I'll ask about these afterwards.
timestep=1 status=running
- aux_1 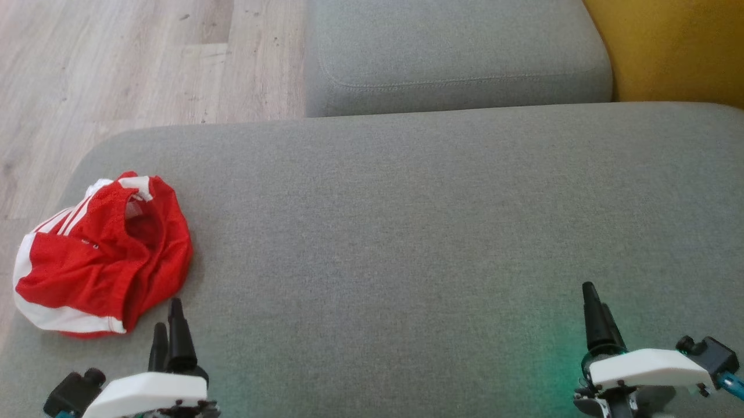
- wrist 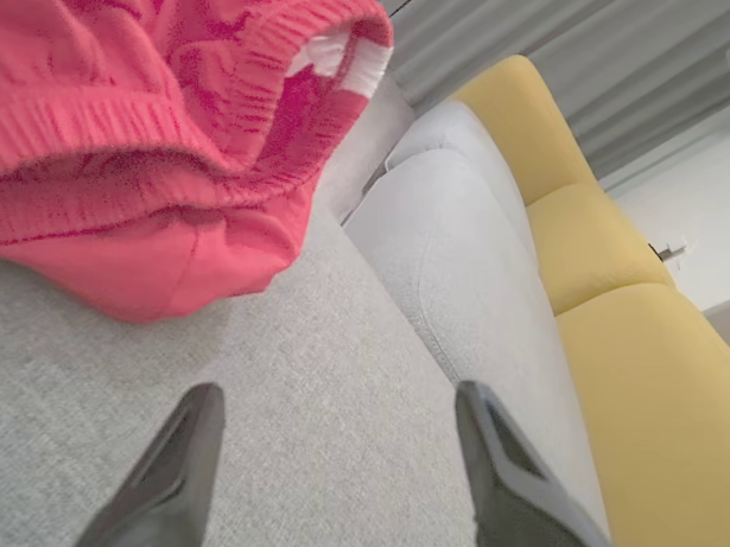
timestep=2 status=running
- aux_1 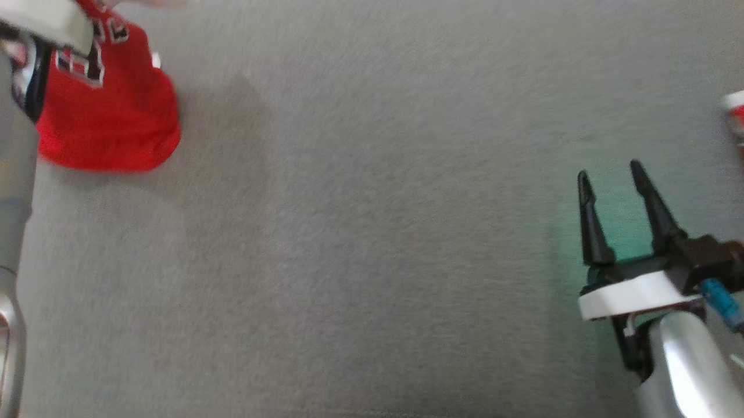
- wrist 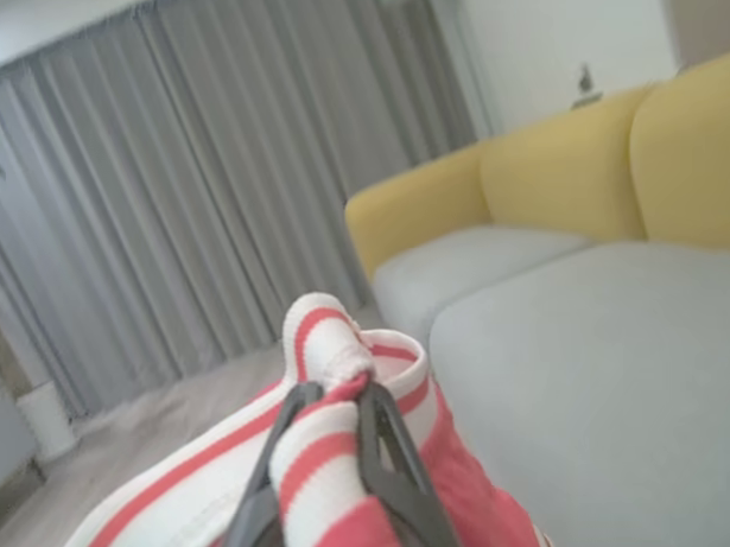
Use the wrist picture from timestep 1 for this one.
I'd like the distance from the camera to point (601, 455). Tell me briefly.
Around 43.6 inches.
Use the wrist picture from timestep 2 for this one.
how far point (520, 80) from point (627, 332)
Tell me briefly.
About 83.5 inches.
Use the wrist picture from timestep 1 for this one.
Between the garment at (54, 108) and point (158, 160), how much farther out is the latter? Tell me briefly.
Just about 1.2 inches.
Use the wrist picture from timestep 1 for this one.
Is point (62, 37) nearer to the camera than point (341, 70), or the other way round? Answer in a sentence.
I'd say point (62, 37).
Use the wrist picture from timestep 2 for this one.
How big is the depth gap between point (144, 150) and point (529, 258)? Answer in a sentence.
It's 72.6 inches deeper.
